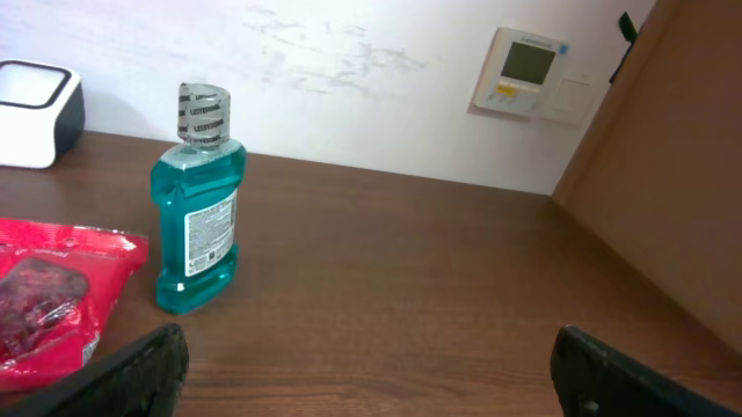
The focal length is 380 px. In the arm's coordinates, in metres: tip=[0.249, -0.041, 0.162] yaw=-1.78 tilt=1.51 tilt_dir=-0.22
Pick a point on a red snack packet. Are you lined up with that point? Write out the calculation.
Red snack packet: pixel (67, 264)
Where the gripper would land, going straight down: below the picture
Offset right in the picture ≈ -0.193 m
Offset up in the picture ≈ 0.148 m
Picture right, in the arm's axes = (cos(yaw), sin(yaw)) = (cos(-1.78), sin(-1.78)) = (-0.208, -0.978)
Picture up, in the arm's axes = (-sin(yaw), cos(yaw)) = (0.978, -0.208)
Move = offset right · picture right + offset up · picture up = -0.193 · (-0.208, -0.978) + 0.148 · (0.978, -0.208) = (0.185, 0.158) m
Target = tip + move = (0.249, -0.041) + (0.185, 0.158) = (0.434, 0.117) m
Length of the move = √(0.185² + 0.158²) = 0.243 m
Lined up (within 0.02 m)? 0.243 ≥ 0.02, so no
